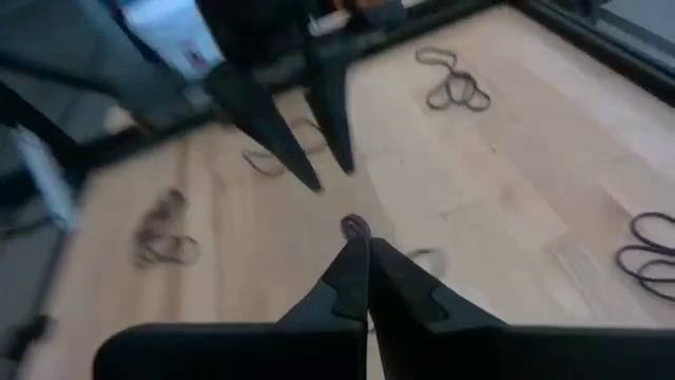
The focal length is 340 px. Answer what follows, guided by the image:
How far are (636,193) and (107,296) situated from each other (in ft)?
1.804

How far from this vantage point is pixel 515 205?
0.320m

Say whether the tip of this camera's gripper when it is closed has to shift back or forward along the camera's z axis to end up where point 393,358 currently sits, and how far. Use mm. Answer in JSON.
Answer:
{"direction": "back", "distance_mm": 33}

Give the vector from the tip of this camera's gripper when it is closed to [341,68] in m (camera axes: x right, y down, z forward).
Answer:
(-0.009, -0.097, 0.106)

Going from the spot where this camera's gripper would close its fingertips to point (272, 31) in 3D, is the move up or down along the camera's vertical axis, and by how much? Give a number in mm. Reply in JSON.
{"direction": "up", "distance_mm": 113}

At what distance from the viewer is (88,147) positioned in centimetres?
55.6

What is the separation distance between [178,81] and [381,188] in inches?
9.61

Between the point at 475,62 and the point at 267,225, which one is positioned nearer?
the point at 267,225

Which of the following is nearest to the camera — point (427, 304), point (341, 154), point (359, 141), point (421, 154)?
point (427, 304)

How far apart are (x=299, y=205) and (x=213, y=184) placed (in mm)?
141

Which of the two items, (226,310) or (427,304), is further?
(226,310)

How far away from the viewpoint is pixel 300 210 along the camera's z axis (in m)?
0.389

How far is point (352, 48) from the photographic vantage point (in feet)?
0.732

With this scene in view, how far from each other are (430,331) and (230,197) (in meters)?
0.408

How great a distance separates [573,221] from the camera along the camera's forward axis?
29.5cm

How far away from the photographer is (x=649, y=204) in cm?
28.6

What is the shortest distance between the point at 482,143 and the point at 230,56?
0.283 meters

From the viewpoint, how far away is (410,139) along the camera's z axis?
407mm

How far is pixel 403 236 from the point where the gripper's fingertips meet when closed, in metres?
0.231

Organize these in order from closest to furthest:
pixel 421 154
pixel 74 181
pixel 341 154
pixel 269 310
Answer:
pixel 341 154 < pixel 269 310 < pixel 421 154 < pixel 74 181

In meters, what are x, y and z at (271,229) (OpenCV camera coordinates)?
(-0.075, 0.042, 0.384)

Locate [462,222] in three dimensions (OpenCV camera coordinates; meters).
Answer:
(0.118, 0.029, 0.325)

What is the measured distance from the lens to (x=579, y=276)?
26.8cm

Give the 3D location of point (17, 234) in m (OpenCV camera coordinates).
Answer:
(-0.488, 0.065, 0.514)

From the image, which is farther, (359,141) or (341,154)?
(359,141)

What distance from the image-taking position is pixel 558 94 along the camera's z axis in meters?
0.386

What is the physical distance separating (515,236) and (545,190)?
0.060 meters
